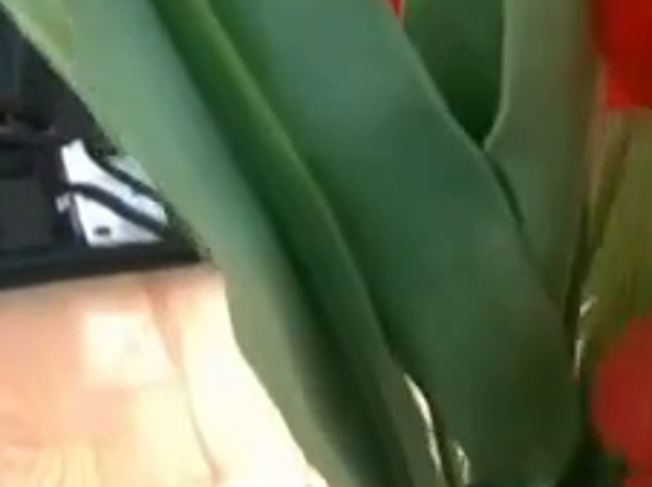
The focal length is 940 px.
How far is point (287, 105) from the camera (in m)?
0.095
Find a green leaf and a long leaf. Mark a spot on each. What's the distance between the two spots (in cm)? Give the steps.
Green leaf: pixel (310, 79), depth ≈ 9.4 cm
Long leaf: pixel (451, 1), depth ≈ 9.9 cm
Gap across the image ≈ 1.7 cm
Depth gap = 9.9 − 9.4 = 0.5 cm
Total distance = √(gap across the image² + depth gap²) = √(1.7² + 0.5²) = 1.8 cm
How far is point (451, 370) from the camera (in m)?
0.103
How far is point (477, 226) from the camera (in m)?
0.099
